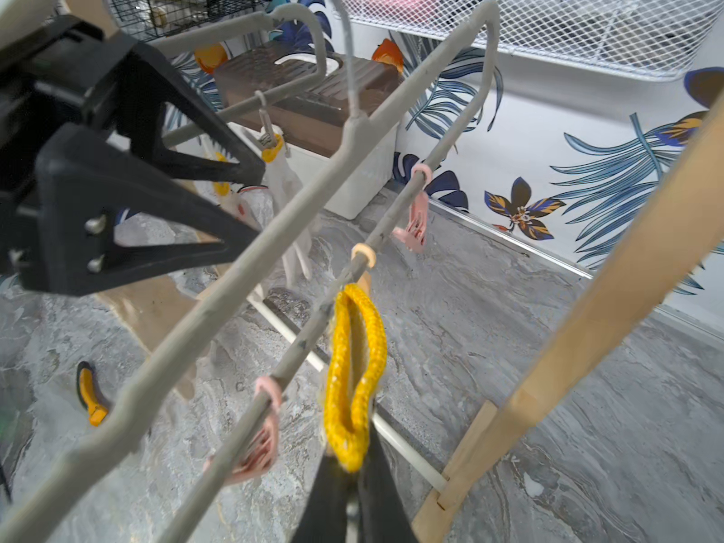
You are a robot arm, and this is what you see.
Which one is closer up, the spot at pixel column 638, row 346 or the spot at pixel column 502, row 252? Use a full sentence. Answer: Between the spot at pixel column 502, row 252 and the spot at pixel column 638, row 346, the nearer to the camera turns out to be the spot at pixel column 638, row 346.
Which one is closer up, the spot at pixel column 77, row 283 or the spot at pixel column 535, row 293? Use a full sentence. Answer: Between the spot at pixel column 535, row 293 and the spot at pixel column 77, row 283, the nearer to the camera turns out to be the spot at pixel column 77, row 283.
Which one is closer up, the spot at pixel column 345, row 516 or the spot at pixel column 302, row 37? Use a full sentence. Answer: Between the spot at pixel column 302, row 37 and the spot at pixel column 345, row 516, the nearer to the camera turns out to be the spot at pixel column 345, row 516.
Is it more than 7 inches from the camera to the spot at pixel column 628, row 132? Answer: yes
Give me the direct distance from the spot at pixel column 628, row 132 to the spot at pixel column 345, row 516. Use a full sentence. Answer: The spot at pixel column 628, row 132 and the spot at pixel column 345, row 516 are 21.5 inches apart.
